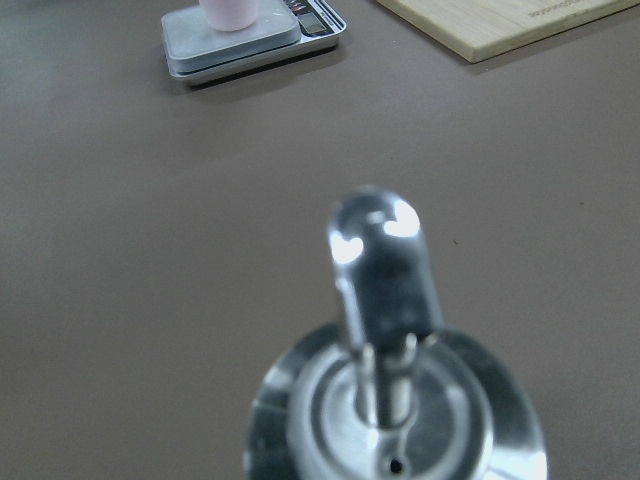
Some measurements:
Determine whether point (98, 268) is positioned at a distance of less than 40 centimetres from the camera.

yes

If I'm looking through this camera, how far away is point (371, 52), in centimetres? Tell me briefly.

The range from the camera to point (371, 52) is 51.2 centimetres.

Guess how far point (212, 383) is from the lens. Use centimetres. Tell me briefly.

Along the camera's viewing axis, point (212, 383) is 27.0 centimetres out.

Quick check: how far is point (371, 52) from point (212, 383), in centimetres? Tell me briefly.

Measured point to point, point (371, 52) and point (212, 383) are 39.6 centimetres apart.

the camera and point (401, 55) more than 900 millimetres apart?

no

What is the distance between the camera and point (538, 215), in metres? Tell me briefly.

The z-distance from the camera to point (538, 215) is 0.321 metres.

